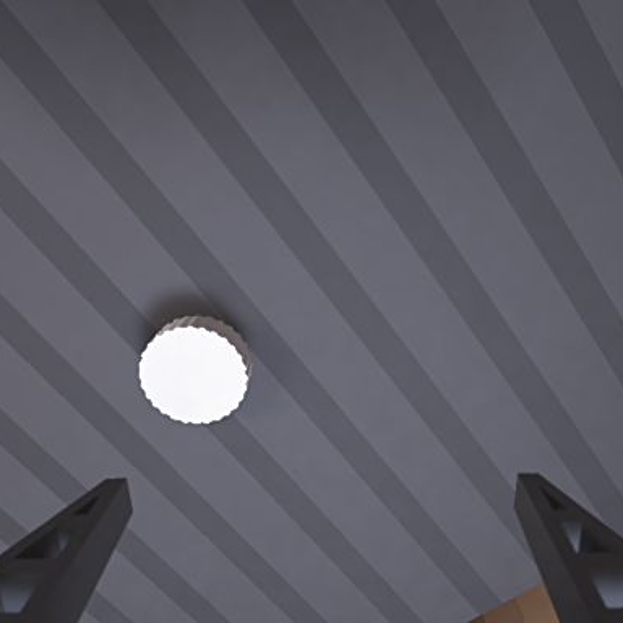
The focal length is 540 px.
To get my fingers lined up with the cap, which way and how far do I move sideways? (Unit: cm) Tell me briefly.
Estimate: 5.7 cm left.
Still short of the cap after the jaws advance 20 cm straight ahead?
No.
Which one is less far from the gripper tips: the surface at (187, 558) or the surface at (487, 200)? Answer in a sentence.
Closer one's the surface at (487, 200).
